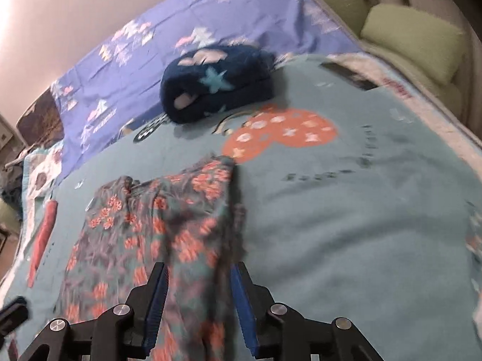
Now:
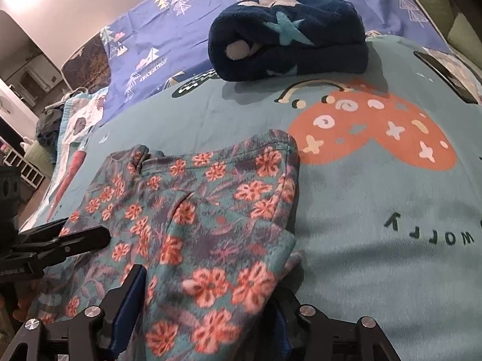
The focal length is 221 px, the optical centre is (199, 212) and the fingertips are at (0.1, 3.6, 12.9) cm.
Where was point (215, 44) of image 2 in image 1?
[166, 100]
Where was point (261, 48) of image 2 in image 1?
[198, 97]
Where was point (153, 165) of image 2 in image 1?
[138, 188]
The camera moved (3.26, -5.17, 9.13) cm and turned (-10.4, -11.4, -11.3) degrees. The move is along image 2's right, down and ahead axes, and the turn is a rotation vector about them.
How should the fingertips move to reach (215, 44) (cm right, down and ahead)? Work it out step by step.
Same point in image 1: (166, 100)
Lens distortion: too large to triangulate
Depth by eye ≈ 20.6 cm
Right of the camera ≈ 1.9 cm
Down from the camera ≈ -20.1 cm
Offset = (right, down, depth) - fingertips = (1.9, -20.1, 20.6) - (0.1, 3.6, 12.9) = (1.8, -23.7, 7.7) cm
Would closing now pinch that exact spot? no
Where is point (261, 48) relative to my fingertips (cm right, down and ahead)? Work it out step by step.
Same point in image 1: (198, 97)
Lens distortion: too large to triangulate
Depth by eye ≈ 19.2 cm
Right of the camera ≈ 7.1 cm
Down from the camera ≈ -18.7 cm
Offset = (right, down, depth) - fingertips = (7.1, -18.7, 19.2) - (0.1, 3.6, 12.9) = (7.0, -22.3, 6.3) cm
Would closing now pinch that exact spot? no
